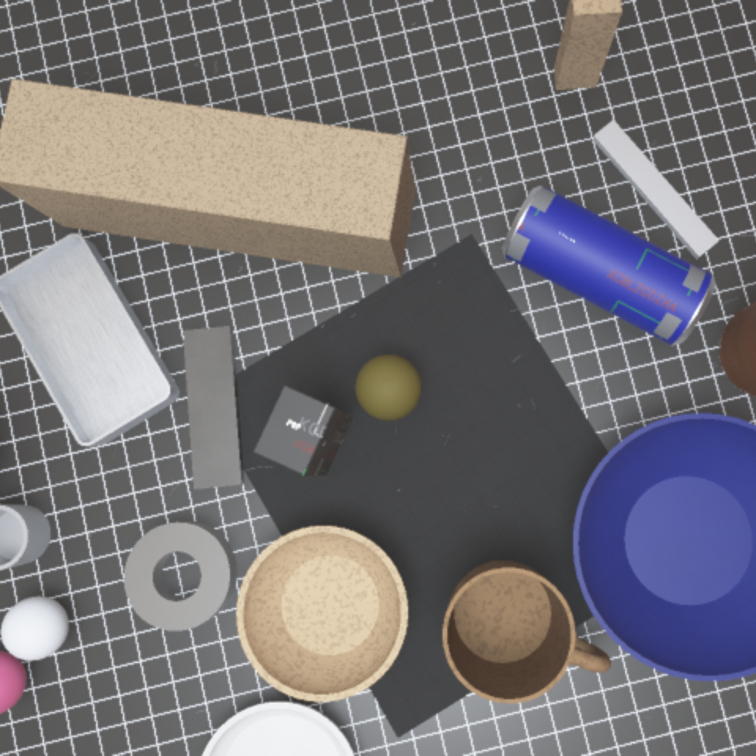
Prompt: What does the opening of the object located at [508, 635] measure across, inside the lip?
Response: 71 millimetres

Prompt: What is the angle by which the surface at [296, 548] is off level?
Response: 63 deg

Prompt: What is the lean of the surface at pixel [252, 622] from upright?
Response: 21 deg

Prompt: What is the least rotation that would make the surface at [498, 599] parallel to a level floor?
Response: 0 deg

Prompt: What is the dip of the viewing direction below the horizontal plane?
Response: 82 deg

